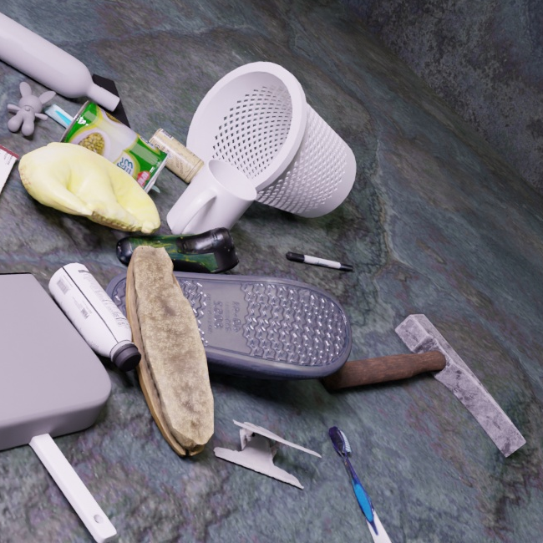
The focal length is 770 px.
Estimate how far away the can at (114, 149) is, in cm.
92.9
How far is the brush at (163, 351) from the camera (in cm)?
68.1
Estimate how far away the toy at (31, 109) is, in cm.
92.9
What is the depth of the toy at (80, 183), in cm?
83.0
